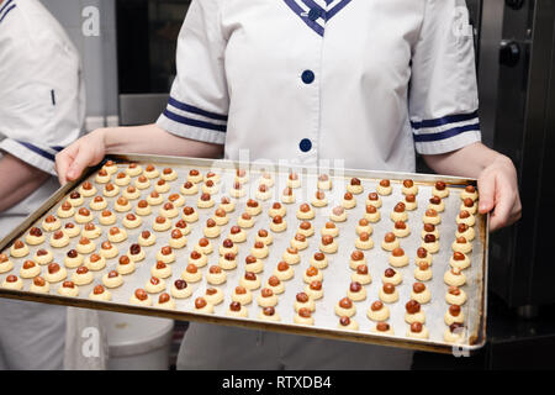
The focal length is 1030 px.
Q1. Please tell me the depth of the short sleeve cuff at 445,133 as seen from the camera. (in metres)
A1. 2.386 metres

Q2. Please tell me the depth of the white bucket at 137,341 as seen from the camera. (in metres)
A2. 2.998 metres

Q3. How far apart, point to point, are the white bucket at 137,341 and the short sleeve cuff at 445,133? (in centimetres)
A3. 115.4 centimetres

